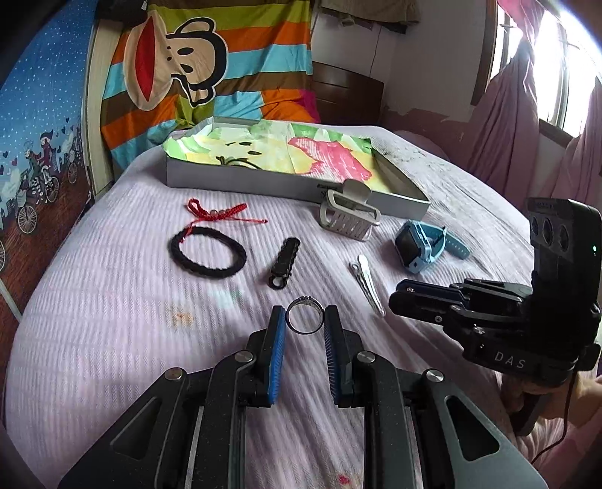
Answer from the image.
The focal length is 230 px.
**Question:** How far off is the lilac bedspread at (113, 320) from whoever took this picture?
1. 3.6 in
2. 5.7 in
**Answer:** 1

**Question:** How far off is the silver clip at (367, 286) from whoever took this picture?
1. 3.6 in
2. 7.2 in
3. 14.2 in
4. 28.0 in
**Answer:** 2

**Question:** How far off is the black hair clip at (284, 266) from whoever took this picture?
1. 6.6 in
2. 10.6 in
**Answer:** 1

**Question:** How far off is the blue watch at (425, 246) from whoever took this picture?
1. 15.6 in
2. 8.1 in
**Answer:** 2

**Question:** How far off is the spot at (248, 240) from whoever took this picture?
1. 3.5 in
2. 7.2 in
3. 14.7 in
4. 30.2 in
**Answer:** 2

